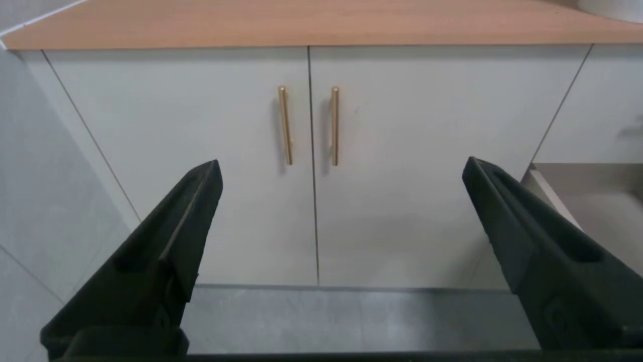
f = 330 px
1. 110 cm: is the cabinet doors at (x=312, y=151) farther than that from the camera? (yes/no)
no
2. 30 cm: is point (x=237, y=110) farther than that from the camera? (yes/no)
yes
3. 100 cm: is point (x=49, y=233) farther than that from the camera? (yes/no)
no
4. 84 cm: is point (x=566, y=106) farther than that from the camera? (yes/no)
no
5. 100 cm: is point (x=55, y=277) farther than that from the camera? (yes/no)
no
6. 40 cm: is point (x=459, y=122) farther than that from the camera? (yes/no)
yes
